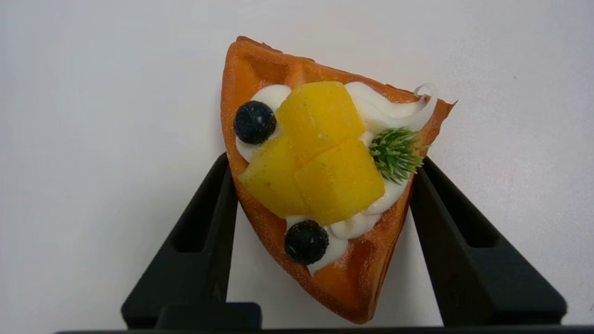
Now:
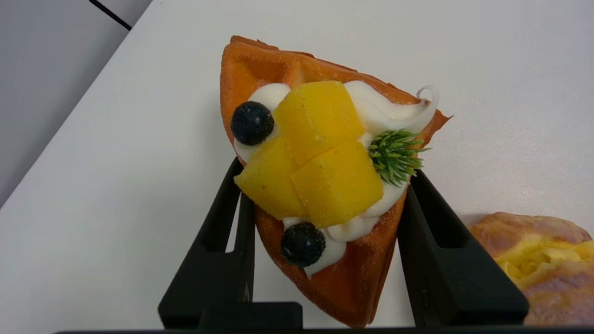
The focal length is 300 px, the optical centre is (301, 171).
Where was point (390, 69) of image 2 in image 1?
out of view
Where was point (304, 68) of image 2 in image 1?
moved
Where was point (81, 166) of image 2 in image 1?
out of view
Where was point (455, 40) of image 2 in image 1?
out of view
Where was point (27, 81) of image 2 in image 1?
out of view
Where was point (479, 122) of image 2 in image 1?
out of view
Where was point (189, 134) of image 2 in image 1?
out of view
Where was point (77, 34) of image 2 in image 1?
out of view
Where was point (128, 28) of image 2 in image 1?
out of view
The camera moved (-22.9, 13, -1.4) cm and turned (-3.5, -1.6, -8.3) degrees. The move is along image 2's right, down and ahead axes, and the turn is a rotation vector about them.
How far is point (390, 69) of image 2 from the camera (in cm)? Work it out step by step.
Same point in image 1: out of view, so can't triangulate
Depth ≈ 17.5 cm
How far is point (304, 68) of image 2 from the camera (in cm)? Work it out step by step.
Same point in image 1: it moved, so can't triangulate
Depth ≈ 10.8 cm
